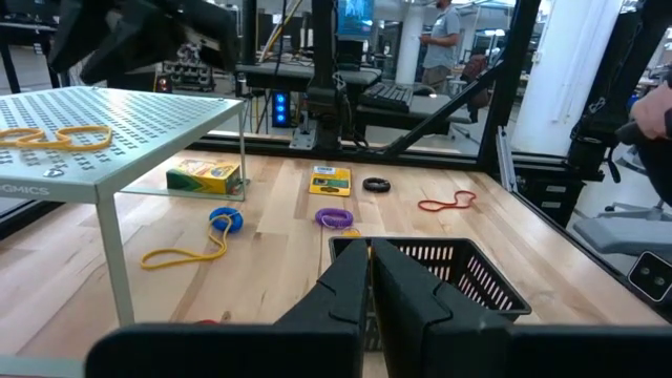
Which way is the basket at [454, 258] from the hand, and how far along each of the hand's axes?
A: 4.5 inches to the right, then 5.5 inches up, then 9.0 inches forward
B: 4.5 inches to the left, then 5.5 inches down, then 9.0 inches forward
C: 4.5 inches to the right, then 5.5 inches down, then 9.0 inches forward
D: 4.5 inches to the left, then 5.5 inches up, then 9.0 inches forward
C
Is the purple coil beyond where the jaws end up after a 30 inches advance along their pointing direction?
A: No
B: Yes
A
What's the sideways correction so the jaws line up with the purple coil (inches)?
0.7 inches to the left.
